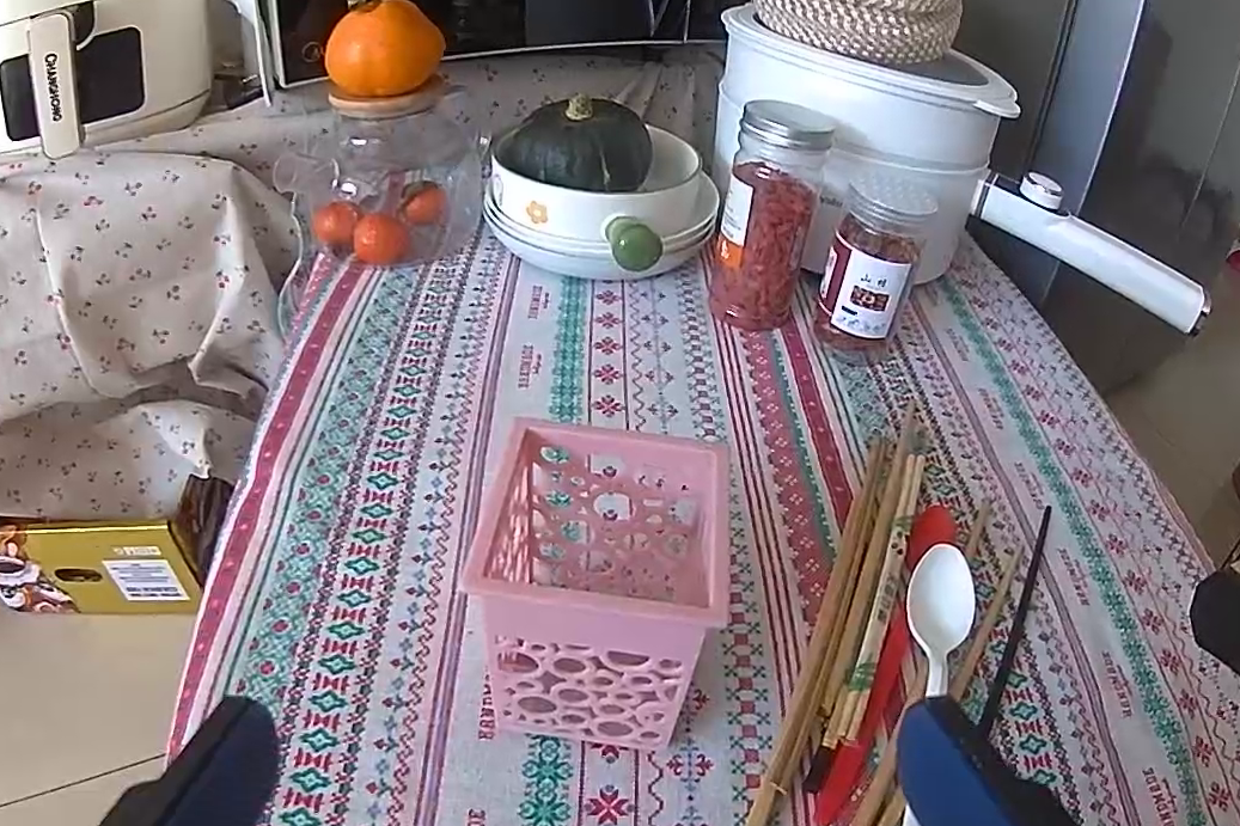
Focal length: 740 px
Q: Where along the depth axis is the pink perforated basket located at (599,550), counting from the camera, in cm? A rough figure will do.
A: That's 29 cm.
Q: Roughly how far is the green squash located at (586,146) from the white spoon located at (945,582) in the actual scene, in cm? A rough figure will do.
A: Close to 35 cm.
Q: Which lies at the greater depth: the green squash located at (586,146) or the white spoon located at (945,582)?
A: The green squash, I'd say.
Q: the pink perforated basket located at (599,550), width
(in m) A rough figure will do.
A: Approximately 0.08 m.
